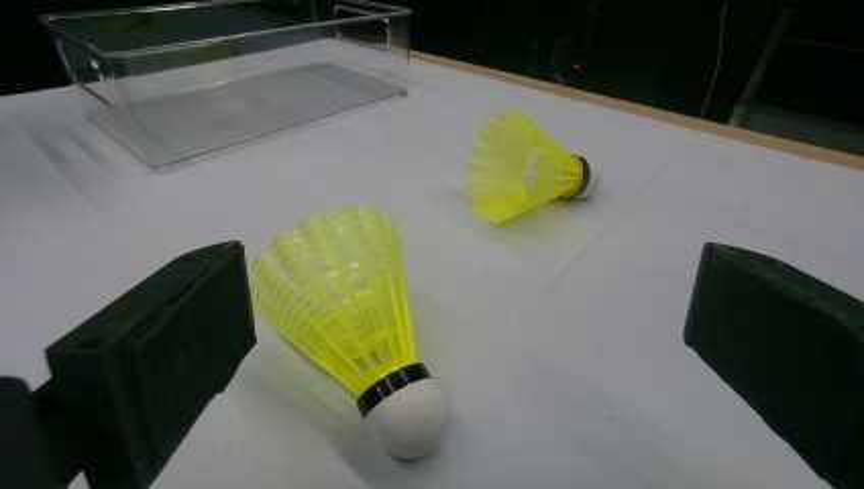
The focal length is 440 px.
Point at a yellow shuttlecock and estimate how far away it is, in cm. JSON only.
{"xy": [325, 278], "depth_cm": 14.8}
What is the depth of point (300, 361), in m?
0.178
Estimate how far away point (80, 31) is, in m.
0.343
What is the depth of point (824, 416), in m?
0.064
